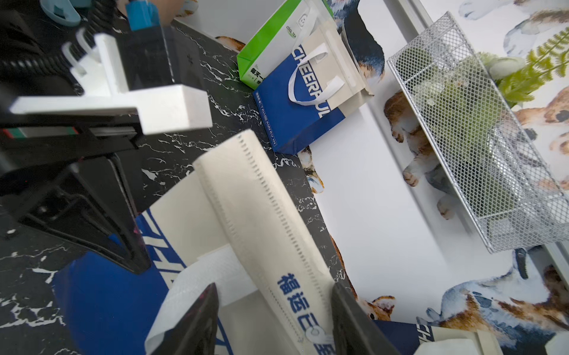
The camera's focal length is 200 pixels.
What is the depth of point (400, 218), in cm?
52.9
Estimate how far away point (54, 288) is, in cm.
20.2
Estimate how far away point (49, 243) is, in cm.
21.1
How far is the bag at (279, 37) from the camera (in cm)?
52.4
